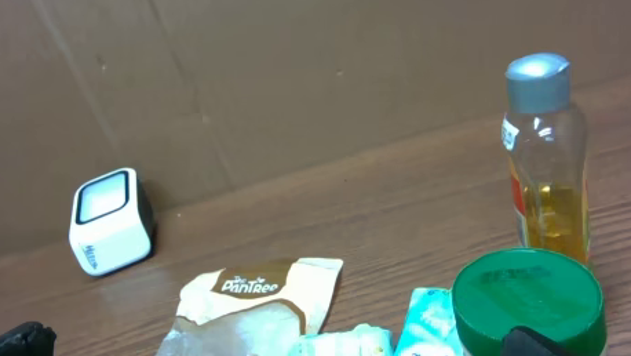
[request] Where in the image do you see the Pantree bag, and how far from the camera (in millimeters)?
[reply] [250, 337], 329 millimeters
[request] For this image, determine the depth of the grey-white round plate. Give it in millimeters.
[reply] There isn't a grey-white round plate in this view.
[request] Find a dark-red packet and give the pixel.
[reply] I can't answer that: there isn't a dark-red packet in the photo.
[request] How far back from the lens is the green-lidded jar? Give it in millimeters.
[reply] The camera is 209 millimeters from the green-lidded jar.
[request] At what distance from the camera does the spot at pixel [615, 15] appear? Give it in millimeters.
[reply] I'd say 555 millimeters.
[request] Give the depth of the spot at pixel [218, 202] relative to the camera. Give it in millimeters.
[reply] It's 632 millimeters away.
